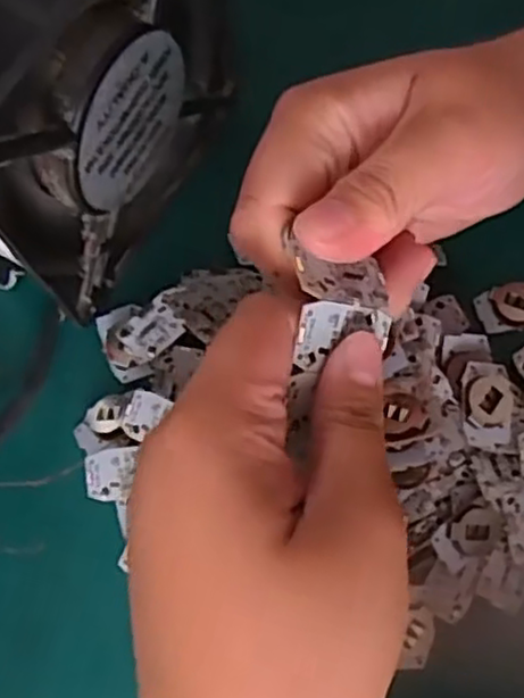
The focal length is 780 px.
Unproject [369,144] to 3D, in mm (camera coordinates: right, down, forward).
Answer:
(30, -54, 217)

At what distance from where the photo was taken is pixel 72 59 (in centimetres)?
24.7

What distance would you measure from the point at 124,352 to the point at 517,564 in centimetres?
16.7

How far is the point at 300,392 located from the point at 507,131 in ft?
0.301

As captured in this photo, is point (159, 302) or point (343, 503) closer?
point (343, 503)

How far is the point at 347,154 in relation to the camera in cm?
21.5

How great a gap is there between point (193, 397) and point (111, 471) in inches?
4.94

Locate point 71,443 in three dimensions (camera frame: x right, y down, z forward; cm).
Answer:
(-7.1, 3.7, 30.4)

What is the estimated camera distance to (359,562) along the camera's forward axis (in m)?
0.160

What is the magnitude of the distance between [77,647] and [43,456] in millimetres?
72

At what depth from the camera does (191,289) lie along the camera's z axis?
0.305 meters

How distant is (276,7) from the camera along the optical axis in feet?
1.557

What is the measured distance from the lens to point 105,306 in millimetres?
318

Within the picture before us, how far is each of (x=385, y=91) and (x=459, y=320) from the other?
0.364 ft

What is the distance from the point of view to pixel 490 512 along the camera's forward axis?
268mm

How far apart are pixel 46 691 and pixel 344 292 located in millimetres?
187

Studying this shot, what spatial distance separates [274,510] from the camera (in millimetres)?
162

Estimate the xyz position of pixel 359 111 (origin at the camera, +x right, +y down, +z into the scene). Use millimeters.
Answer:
(27, -63, 216)

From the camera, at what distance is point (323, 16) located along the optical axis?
47.7cm
